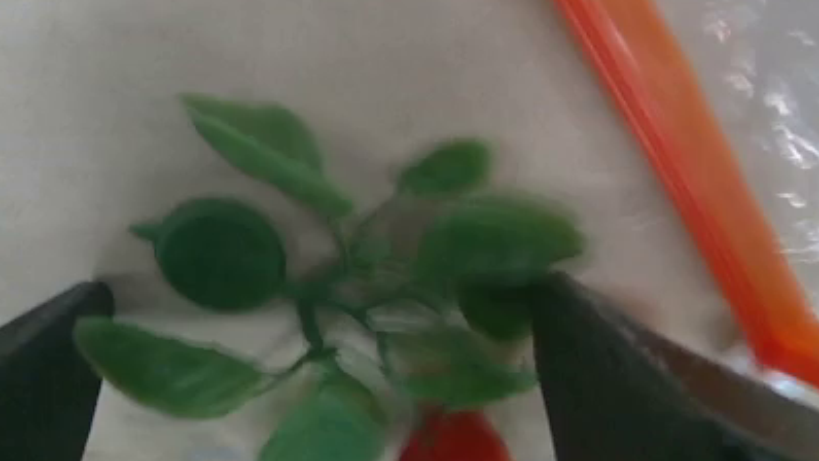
1. In this picture, how far from the camera is the leaf sprig located at (352, 274)?
[A] 147 millimeters [B] 48 millimeters [C] 70 millimeters [D] 101 millimeters
[A] 147 millimeters
2. Relative to the gripper, how far over to the left or right is the leaf sprig located at (352, 274)?
6 millimeters right
